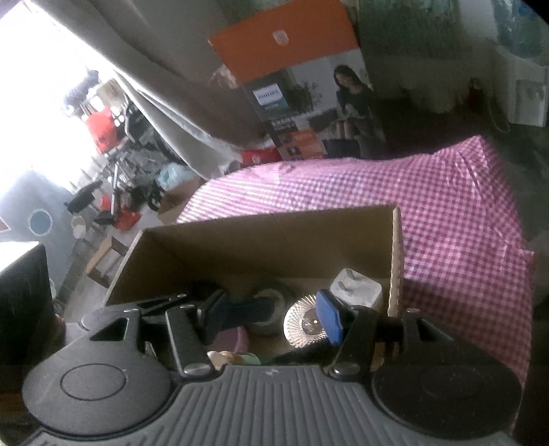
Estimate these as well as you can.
Q1. What's the z-distance of the disc at pixel x=303, y=324 from the camera (millimeters)?
A1. 209

Q2. Answer this for the image: the box at pixel x=261, y=240 closer to the camera than the surface at x=395, y=40? Yes or no?
A2. yes

Q3. Need depth of the surface at x=173, y=97 from the camera. Answer in millimeters.
A3. 934

Q4. Is the surface at x=457, y=291 more distant from the camera than 100 millimetres? Yes or no?
A4. yes

Q5. Please tell me the depth of the surface at x=63, y=136 as seen from the camera. Answer in millimeters.
A5. 1432

